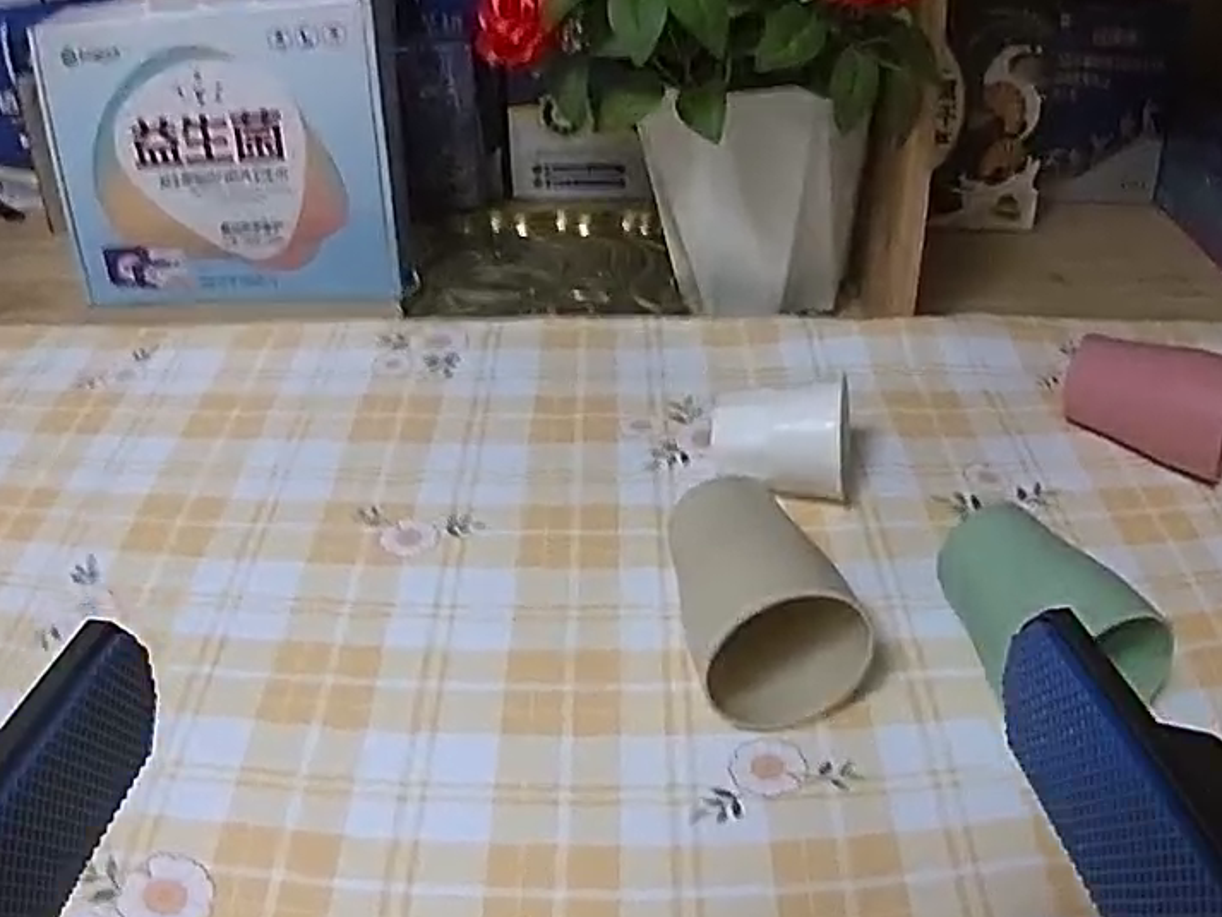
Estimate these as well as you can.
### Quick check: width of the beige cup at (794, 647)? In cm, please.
~6 centimetres

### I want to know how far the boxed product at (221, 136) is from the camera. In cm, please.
~74 centimetres

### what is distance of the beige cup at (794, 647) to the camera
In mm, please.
~432 millimetres

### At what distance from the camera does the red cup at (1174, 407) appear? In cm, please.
~52 centimetres

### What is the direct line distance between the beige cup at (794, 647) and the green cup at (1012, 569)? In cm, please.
~10 centimetres

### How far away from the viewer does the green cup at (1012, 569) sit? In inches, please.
~16 inches

